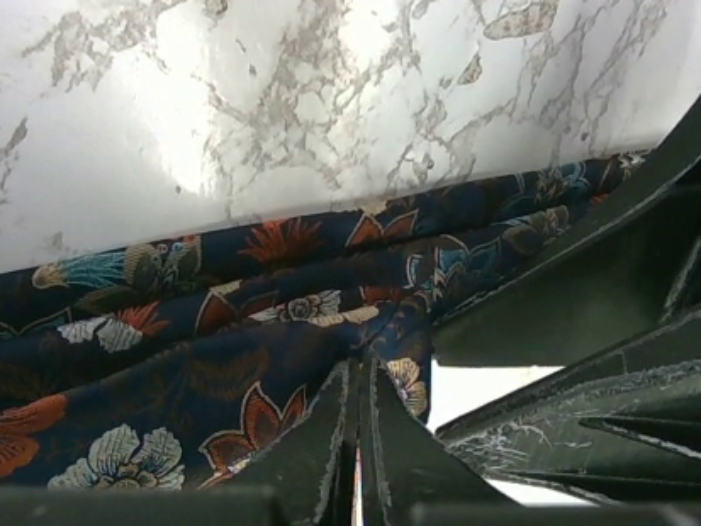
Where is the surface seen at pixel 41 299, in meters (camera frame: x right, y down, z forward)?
(-0.066, 0.008, 0.143)

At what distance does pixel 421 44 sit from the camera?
6.78 inches

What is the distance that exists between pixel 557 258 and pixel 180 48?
105 millimetres

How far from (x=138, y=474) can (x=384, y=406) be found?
53 millimetres

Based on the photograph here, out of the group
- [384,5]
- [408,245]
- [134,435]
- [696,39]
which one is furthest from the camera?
[696,39]

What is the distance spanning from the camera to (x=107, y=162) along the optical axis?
144mm

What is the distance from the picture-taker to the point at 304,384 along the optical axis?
144 mm

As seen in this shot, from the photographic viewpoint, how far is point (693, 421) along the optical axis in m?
0.15

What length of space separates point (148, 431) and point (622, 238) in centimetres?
12.3

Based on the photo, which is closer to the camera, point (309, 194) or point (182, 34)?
point (182, 34)

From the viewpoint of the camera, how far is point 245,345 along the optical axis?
0.14 m

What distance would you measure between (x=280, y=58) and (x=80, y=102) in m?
0.04

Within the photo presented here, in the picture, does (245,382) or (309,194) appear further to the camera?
(309,194)

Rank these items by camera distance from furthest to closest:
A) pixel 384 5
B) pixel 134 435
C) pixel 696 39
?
1. pixel 696 39
2. pixel 384 5
3. pixel 134 435

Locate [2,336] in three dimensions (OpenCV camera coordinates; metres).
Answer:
(-0.073, 0.016, 0.141)

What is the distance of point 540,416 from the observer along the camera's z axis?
15.0 cm

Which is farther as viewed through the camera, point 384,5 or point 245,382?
point 384,5

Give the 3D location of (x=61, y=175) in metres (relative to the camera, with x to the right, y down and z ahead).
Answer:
(-0.060, -0.018, 0.140)

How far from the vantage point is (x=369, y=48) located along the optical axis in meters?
0.17

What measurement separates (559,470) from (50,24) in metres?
0.15

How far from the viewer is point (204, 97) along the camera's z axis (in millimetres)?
149

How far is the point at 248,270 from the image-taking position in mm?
164

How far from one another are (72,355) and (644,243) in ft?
0.46
